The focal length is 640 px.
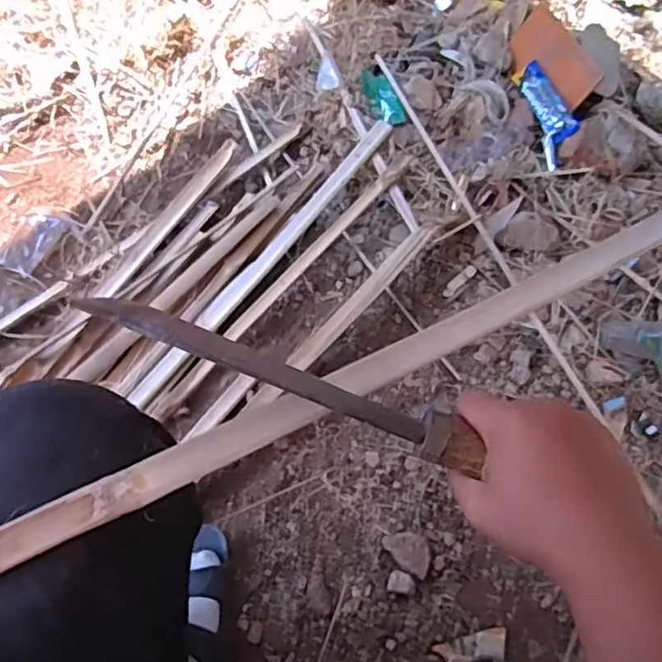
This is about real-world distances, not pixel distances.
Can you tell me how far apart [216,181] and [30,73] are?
1.289 feet

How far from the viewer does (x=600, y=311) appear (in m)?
0.938

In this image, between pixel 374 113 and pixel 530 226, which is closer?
pixel 530 226

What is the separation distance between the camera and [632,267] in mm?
957

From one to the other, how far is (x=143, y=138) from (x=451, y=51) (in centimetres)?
54.8

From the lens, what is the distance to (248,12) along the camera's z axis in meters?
1.160

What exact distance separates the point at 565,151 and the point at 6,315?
34.27 inches

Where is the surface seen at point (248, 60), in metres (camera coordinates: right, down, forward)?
(-0.143, -0.476, 1.140)

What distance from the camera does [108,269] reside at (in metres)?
0.938

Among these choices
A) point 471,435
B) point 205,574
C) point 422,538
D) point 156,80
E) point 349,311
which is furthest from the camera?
point 156,80

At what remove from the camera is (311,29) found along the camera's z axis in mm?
1135

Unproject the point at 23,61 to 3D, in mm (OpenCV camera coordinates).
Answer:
(-521, -456, 1116)

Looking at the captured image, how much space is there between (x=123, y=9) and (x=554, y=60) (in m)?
0.754

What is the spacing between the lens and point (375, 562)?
77.7cm

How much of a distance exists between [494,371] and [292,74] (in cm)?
62.4

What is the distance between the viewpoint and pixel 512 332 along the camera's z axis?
3.026ft

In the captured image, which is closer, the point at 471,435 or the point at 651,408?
the point at 471,435

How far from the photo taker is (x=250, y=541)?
0.775 meters

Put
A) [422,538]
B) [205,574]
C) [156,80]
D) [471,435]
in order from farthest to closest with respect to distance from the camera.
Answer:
[156,80]
[422,538]
[205,574]
[471,435]

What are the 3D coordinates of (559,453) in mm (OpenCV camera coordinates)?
(125, 67, 342)

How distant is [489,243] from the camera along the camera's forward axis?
0.969m

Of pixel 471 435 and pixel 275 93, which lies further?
pixel 275 93

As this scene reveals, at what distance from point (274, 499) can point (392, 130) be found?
61.1 centimetres
